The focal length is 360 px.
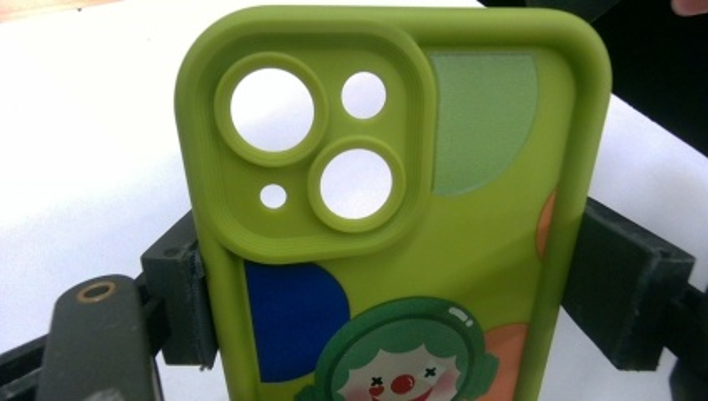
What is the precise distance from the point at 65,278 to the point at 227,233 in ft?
0.53

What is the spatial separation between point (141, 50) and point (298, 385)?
0.28m

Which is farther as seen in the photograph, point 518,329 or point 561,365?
point 561,365

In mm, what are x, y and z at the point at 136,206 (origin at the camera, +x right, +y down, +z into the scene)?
(-121, 4, 202)

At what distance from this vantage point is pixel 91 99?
0.23 metres

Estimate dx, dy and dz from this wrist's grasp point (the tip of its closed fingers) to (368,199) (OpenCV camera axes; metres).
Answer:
(0.000, -0.007, 0.133)

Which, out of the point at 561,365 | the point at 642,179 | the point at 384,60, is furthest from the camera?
the point at 642,179

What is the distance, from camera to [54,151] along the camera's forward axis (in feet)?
0.68

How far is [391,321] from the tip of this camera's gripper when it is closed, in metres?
0.04

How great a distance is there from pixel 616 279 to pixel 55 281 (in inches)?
8.66

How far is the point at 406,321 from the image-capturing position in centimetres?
7.9

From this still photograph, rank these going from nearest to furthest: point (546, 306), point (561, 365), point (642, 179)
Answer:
point (546, 306), point (561, 365), point (642, 179)

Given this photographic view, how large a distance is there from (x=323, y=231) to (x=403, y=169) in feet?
0.06

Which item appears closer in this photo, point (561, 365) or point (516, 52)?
point (516, 52)

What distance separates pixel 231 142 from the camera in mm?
62

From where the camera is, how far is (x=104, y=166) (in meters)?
0.21

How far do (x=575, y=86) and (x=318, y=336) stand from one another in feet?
0.24

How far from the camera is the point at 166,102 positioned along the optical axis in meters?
0.25

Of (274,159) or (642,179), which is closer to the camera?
(274,159)

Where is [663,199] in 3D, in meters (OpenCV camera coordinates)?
(0.280, 0.000, 0.322)

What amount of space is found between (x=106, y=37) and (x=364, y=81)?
0.659ft

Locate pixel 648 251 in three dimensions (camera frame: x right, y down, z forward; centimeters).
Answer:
(5.5, 1.0, 6.6)

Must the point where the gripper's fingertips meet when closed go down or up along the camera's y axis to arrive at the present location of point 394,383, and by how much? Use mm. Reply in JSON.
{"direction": "down", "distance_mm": 37}

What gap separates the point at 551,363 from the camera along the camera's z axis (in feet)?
0.69

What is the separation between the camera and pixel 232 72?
6.0cm

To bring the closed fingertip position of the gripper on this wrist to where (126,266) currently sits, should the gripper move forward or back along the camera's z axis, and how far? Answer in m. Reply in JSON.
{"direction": "forward", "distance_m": 0.070}

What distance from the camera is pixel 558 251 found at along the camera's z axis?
80 millimetres
